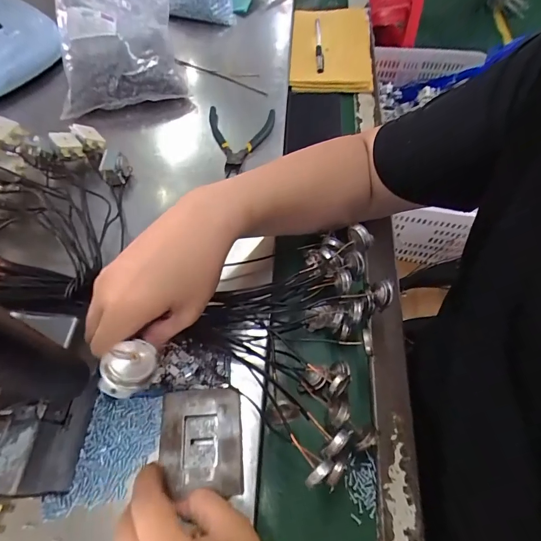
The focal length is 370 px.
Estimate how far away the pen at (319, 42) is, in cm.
61.0
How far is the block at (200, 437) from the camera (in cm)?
30.0
